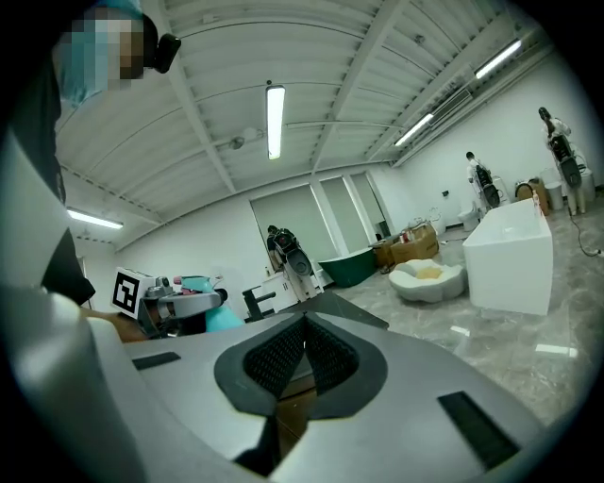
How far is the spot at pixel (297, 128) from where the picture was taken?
Approx. 2.02 meters
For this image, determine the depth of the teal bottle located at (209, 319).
Approx. 0.19 meters
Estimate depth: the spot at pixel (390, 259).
Approx. 2.66 meters
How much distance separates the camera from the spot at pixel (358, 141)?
Approx. 2.86 meters
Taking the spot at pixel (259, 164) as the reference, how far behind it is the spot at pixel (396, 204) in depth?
Approx. 1.21 meters
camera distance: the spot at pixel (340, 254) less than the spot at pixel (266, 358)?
No
